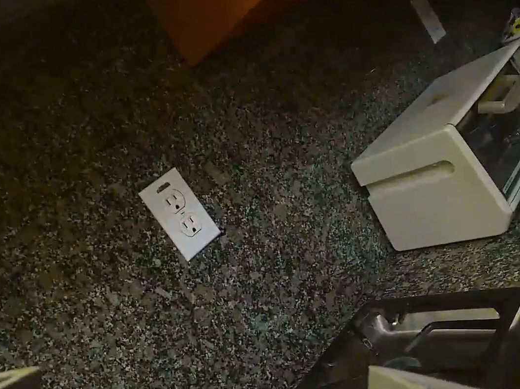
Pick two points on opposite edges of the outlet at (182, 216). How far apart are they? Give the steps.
Actual span ≈ 11.3 cm
Edges: (156, 180), (204, 247)
Span in the image = √((204 − 156)² + (247 − 180)²) = 82 px
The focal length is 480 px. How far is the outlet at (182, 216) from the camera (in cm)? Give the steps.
Depth = focal length × actual span ÷ span in the image = 480 × 11.3 ÷ 82 = 66.1 cm
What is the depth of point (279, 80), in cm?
77.1
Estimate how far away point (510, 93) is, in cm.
67.3
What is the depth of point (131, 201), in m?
0.618
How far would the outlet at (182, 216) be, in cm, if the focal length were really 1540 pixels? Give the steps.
Depth = focal length × actual span ÷ span in the image = 1540 × 11.3 ÷ 82 = 212.2 cm
